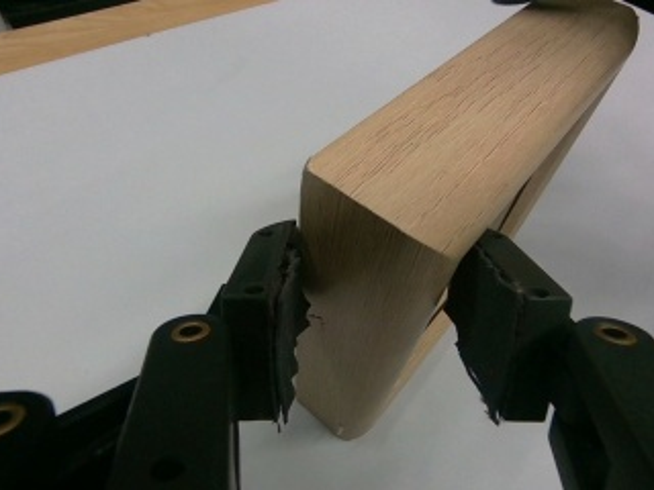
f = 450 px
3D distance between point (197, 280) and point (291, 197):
68 millimeters
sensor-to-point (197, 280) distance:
203 millimeters
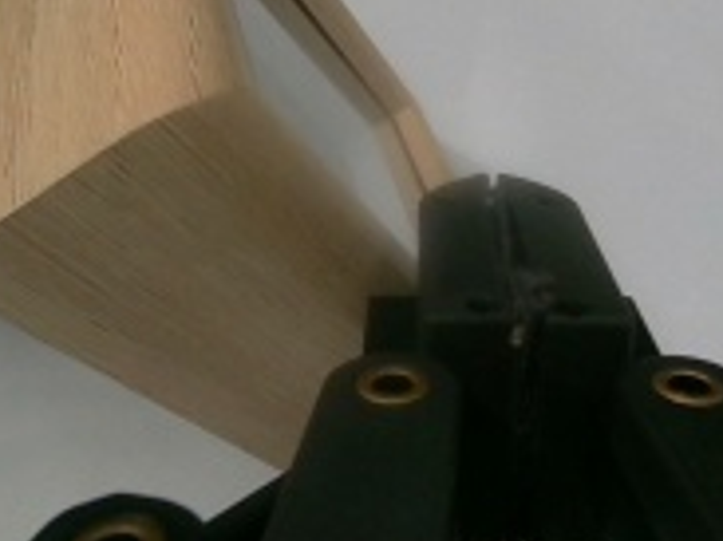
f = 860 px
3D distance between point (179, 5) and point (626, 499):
56 millimeters
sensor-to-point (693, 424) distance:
65 millimeters
